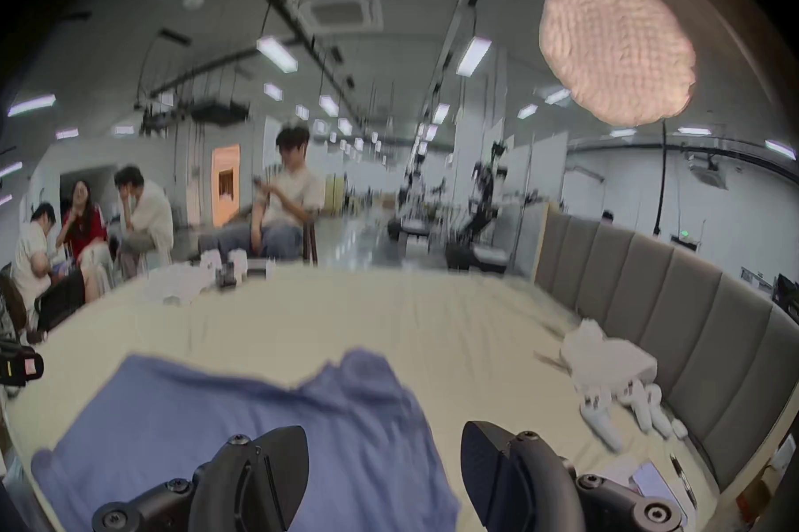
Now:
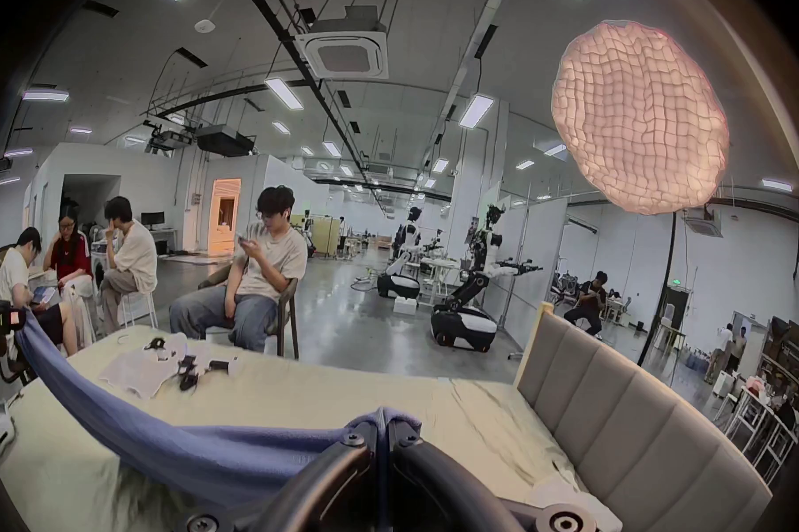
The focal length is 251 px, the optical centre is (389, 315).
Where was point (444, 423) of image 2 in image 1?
[471, 299]
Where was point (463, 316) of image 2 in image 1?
[475, 250]
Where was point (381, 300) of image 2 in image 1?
[393, 245]
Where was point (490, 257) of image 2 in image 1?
[497, 188]
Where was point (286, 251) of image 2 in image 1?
[305, 183]
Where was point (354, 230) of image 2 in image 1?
[356, 190]
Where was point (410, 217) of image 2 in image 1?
[415, 162]
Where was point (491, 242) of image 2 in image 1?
[497, 174]
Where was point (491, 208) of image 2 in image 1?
[495, 145]
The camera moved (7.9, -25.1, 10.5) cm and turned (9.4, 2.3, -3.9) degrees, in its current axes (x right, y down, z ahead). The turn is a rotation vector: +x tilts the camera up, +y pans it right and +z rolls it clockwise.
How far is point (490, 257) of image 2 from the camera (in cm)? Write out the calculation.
Same point in image 1: (497, 188)
Lens distortion: too large to triangulate
Depth by eye ≈ 228.4 cm
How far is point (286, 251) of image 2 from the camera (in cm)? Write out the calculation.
Same point in image 1: (305, 183)
Lens distortion: too large to triangulate
Depth by eye ≈ 144.7 cm
